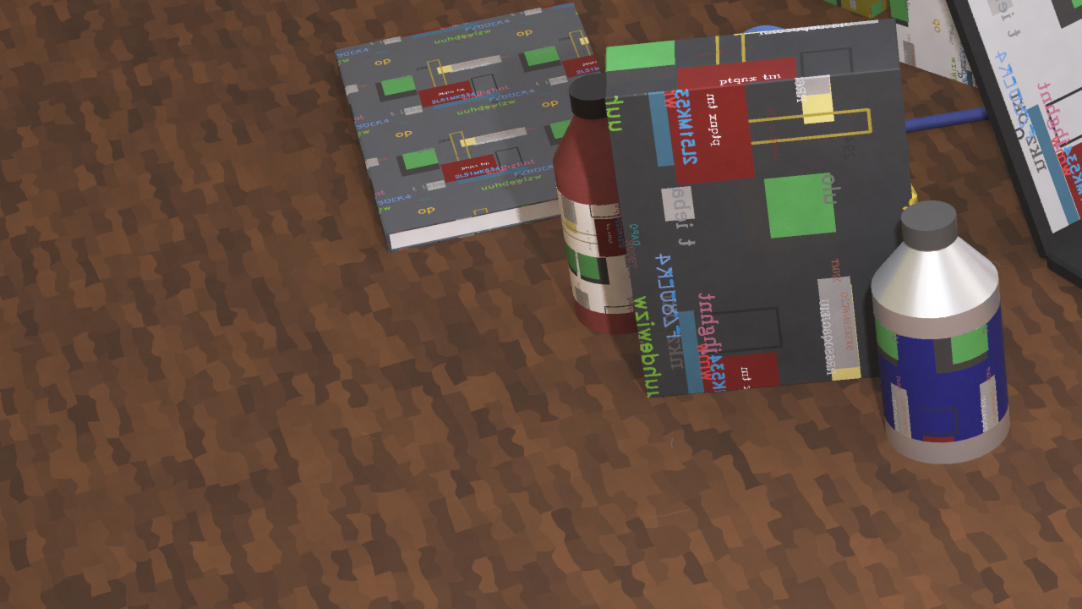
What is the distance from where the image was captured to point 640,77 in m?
2.156

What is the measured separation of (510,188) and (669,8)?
0.825 feet

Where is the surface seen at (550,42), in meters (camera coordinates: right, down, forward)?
(0.006, -0.173, 2.582)

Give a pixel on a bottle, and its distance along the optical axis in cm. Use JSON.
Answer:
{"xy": [940, 342], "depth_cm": 212.1}

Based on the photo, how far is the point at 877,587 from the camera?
6.838ft

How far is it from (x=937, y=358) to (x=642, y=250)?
18.5 cm

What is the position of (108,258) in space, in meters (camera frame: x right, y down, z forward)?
(-0.273, -0.029, 2.459)

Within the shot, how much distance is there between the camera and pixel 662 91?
214.0 cm

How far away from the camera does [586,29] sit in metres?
2.619

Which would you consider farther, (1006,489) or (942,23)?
(942,23)

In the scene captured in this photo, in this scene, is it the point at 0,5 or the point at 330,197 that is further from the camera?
the point at 0,5

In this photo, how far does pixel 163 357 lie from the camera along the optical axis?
92.83 inches

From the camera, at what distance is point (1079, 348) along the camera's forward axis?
224.1cm

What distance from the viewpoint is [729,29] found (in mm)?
2594

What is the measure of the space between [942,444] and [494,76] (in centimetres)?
52.2

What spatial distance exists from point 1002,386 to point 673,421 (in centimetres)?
19.5

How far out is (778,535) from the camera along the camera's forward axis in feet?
6.998

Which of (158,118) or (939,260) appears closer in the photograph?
(939,260)
